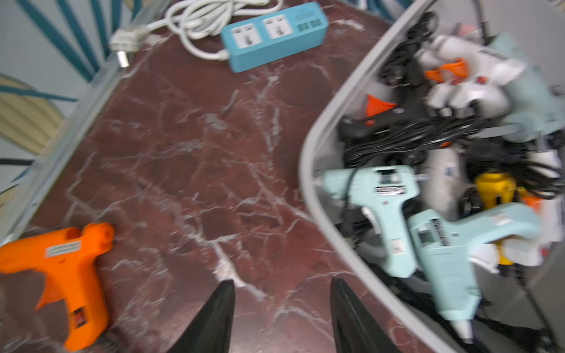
### For a person standing where the camera is and facing the same way, which hand, right or left, is farther from the hot melt glue gun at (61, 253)?
Options: left | right
right

### Which edge of the photo, right or left, is the plug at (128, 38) farther from?
Options: left | right
right

### If this photo were flipped left to right, which half would the hot melt glue gun appear in, right or left?
Options: right | left
right

### Rotating the image by a half turn, which half holds the plug, left or right?
Options: right | left
right

### In pixel coordinates with the origin at the top-left and y increasing downward, which has the larger y value: the plug or the hot melt glue gun?
Options: the hot melt glue gun | the plug
the hot melt glue gun

### If a printer prints this photo starting from its bottom edge, which of the plug or the hot melt glue gun gets printed first?
Options: the plug | the hot melt glue gun
the hot melt glue gun

